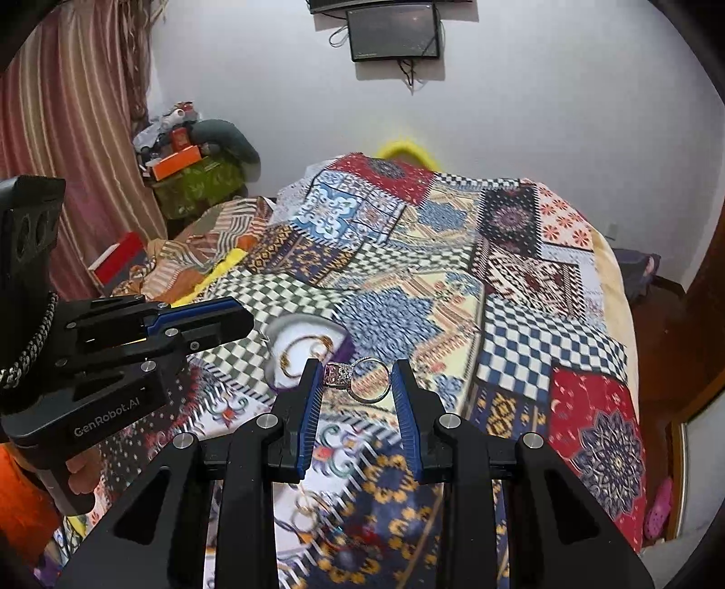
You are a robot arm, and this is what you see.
Which is nearer to the camera, would you say: the spot at pixel (201, 242) or the spot at pixel (393, 175)?
Answer:
the spot at pixel (393, 175)
Please report the distance between the lens and the spot at pixel (350, 192).
Answer:
58.0 cm
Depth of the spot at pixel (326, 149) from the viewer?
Answer:
136.1 cm
Depth reading at the spot at pixel (302, 154)?
Answer:
142.5 cm
